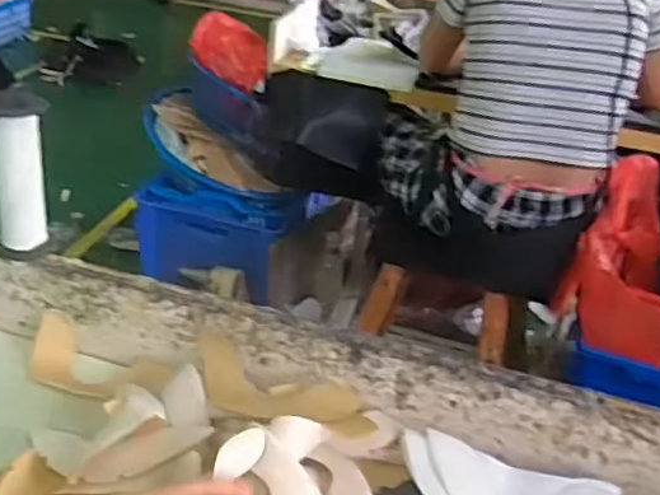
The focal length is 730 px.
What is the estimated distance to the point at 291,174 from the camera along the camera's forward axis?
6.033 ft

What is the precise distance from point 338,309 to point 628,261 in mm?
785

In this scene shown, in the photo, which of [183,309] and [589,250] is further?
[589,250]

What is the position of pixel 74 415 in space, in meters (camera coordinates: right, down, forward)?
(-0.236, 0.155, 0.665)

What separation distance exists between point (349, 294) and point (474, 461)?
1.388 m

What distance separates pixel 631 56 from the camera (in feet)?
4.029

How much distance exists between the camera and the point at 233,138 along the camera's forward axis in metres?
1.822

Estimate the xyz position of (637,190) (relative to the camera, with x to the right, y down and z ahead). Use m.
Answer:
(0.559, -0.103, 1.345)

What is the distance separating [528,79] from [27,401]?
99.0cm

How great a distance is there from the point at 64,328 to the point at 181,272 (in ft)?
3.834

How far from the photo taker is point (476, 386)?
613 millimetres

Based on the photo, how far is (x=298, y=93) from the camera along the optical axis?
1565 mm

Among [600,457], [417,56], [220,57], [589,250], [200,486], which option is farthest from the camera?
[220,57]

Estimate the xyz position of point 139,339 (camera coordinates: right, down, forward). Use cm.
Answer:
(-18.0, 8.7, 68.5)

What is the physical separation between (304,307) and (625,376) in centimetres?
88.8

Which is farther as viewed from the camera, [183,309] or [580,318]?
[580,318]

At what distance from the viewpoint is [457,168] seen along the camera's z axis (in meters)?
1.349

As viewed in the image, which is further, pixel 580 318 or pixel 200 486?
pixel 580 318

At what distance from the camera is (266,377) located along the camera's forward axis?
65.7cm

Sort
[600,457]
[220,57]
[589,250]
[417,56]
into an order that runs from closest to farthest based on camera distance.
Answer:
[600,457]
[589,250]
[417,56]
[220,57]

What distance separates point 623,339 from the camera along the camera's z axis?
1.301m

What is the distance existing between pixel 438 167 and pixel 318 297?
0.675m

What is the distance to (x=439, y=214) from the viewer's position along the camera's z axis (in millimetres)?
1387
